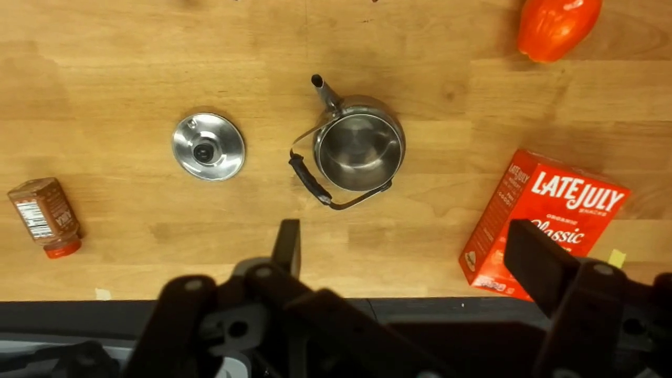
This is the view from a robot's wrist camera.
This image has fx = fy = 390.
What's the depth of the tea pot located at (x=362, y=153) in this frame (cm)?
52
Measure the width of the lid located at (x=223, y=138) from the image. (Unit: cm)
9
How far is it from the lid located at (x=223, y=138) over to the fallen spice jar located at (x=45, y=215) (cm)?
26
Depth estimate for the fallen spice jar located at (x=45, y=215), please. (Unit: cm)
51
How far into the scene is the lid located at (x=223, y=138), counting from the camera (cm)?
50
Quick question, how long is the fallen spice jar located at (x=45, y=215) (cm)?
11
